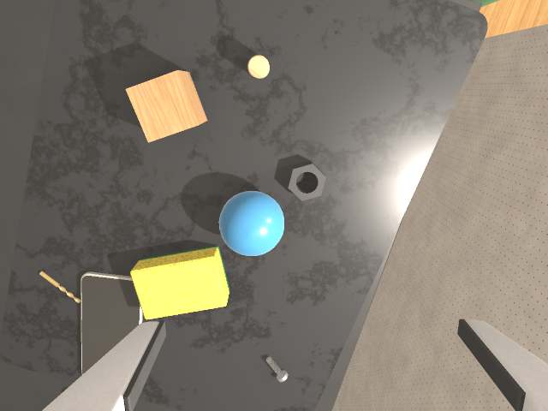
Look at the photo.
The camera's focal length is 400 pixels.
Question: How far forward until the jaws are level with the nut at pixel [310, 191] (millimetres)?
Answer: 346 mm

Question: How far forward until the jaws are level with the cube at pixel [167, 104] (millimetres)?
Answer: 305 mm

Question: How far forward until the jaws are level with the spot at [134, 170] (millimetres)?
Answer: 360 mm

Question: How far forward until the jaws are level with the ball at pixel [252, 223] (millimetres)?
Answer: 290 mm

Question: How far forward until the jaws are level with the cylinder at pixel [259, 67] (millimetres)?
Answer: 318 mm

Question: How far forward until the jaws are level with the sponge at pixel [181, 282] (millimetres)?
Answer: 324 mm

